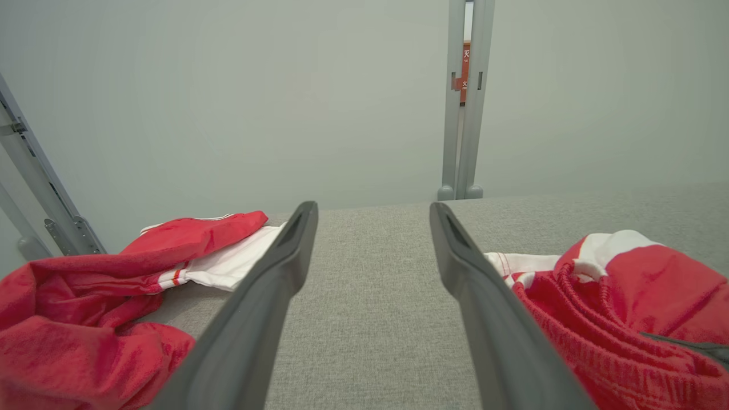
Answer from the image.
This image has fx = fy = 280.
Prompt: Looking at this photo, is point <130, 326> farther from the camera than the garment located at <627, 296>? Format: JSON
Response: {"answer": true}

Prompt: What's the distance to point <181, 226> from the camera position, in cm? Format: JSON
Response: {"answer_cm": 32.9}

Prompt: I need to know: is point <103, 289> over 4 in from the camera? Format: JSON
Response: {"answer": true}

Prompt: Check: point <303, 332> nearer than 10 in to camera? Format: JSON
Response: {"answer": true}

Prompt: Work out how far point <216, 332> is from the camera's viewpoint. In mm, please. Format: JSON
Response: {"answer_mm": 58}

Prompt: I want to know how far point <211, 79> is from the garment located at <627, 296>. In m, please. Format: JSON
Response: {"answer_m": 0.704}

